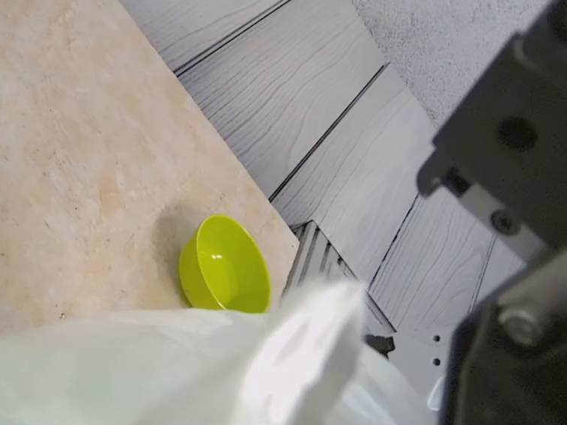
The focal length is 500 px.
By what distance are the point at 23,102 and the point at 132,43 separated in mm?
215

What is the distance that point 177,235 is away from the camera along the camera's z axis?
0.54m

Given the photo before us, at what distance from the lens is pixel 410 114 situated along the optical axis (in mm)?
769

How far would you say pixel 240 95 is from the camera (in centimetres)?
71.9

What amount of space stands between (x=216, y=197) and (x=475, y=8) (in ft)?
1.22

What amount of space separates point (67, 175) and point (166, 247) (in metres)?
0.13

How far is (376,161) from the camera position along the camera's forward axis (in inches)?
30.90

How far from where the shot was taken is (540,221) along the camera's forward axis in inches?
4.51

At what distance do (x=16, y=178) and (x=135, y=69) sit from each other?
9.84 inches

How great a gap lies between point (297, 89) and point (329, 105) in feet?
0.16

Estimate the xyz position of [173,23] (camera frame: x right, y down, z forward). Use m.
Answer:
(-0.149, -0.238, 0.669)

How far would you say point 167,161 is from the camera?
56.9 cm

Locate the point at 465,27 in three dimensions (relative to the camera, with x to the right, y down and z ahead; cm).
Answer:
(20.5, -21.2, 71.6)

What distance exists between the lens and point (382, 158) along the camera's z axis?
2.571 ft

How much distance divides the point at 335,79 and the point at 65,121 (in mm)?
399

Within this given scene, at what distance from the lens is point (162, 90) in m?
0.62

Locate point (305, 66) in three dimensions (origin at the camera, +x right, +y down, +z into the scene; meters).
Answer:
(0.020, -0.184, 0.723)

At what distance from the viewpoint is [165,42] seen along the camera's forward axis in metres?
0.68
